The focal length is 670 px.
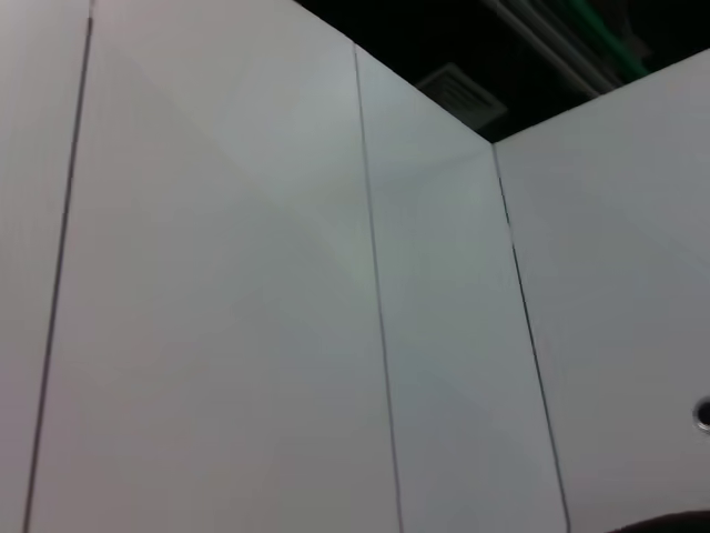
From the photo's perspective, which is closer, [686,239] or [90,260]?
[90,260]

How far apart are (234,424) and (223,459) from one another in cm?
3.0

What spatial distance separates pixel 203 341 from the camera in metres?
0.579

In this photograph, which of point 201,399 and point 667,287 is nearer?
point 201,399

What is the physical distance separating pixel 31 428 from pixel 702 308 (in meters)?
0.883

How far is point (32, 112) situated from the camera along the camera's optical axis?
52.9 cm

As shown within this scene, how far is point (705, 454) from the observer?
0.912 m

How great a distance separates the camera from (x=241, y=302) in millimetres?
626

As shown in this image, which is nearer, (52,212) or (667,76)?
(52,212)

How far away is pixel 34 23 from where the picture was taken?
21.75 inches

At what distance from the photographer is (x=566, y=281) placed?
1089 mm

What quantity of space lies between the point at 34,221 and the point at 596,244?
33.48 inches

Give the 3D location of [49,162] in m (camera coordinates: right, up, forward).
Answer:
(-0.230, 0.082, 0.526)

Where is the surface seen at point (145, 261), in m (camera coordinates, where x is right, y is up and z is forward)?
(-0.166, 0.007, 0.560)

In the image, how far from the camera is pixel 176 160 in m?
0.621

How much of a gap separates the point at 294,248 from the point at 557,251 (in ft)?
1.859

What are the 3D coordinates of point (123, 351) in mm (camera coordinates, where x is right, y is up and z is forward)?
(-172, -63, 521)

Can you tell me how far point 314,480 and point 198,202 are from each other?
0.914ft

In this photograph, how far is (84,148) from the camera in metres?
0.555

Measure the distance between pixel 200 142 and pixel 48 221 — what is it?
0.184 metres

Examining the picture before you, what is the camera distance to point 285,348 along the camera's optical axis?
25.74 inches
